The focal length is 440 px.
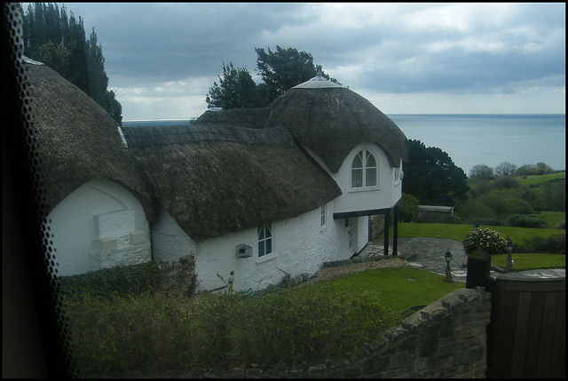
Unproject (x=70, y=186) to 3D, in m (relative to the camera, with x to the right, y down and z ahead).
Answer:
(-3.74, -0.08, 7.76)

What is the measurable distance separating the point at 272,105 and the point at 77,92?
833cm

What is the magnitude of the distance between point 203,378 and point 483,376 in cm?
341

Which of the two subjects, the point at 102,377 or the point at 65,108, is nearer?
the point at 102,377

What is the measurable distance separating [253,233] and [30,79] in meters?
5.61

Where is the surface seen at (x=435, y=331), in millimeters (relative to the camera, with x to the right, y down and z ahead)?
(1752, 1634, 5133)

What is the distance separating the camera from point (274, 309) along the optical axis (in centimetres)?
542

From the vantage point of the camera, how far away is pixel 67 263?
7.90 meters

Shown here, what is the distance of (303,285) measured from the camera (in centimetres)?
1142

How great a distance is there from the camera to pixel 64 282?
716cm

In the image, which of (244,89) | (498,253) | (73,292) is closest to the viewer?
(73,292)

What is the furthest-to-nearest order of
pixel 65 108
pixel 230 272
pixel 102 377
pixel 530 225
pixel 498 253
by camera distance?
pixel 530 225, pixel 498 253, pixel 230 272, pixel 65 108, pixel 102 377

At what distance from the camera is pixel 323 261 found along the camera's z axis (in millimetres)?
14320

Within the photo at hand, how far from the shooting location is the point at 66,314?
4.95 m

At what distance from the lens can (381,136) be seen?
14352mm

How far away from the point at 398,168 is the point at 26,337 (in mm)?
14496

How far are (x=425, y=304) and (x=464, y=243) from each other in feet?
26.2

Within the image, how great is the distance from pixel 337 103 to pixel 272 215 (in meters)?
5.53

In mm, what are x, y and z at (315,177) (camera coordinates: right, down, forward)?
(982, -415, 13820)

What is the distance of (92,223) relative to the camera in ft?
27.3

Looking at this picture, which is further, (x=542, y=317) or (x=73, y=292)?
(x=73, y=292)

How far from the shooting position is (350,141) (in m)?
14.0

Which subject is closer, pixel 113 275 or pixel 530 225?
pixel 113 275
